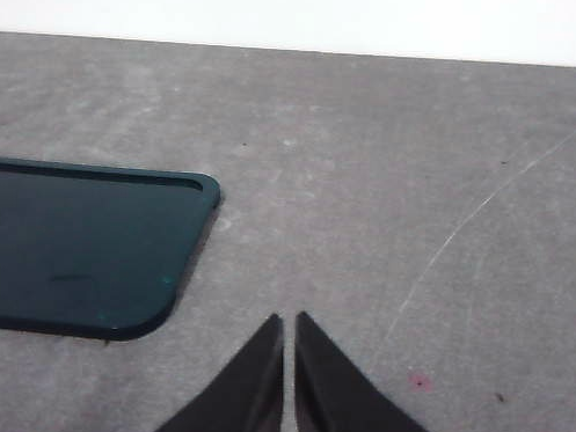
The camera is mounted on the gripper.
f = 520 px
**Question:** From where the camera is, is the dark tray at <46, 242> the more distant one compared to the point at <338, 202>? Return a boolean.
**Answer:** false

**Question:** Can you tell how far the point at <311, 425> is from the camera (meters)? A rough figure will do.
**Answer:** 0.10m

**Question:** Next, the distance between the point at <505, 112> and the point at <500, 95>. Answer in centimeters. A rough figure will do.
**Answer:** 5cm

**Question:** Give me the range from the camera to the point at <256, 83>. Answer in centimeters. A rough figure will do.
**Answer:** 59cm

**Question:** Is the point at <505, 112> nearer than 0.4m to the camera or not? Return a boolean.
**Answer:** false

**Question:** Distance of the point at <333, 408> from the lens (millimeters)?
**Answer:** 81mm

